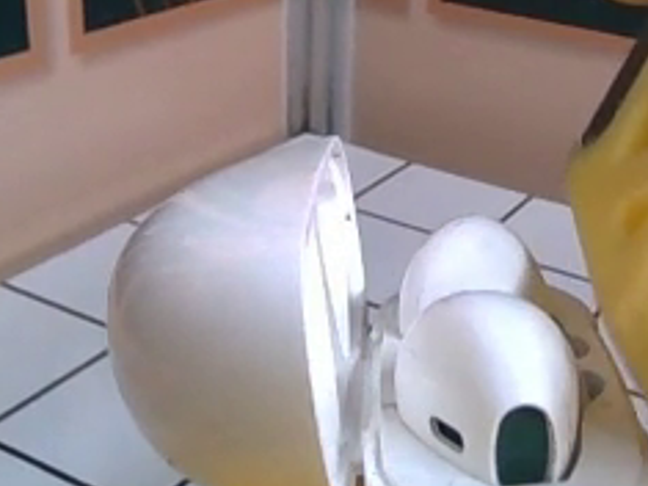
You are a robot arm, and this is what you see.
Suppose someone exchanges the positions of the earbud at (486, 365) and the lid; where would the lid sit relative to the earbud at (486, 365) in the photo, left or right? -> right
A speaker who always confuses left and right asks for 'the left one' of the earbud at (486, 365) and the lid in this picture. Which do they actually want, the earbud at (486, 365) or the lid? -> the earbud
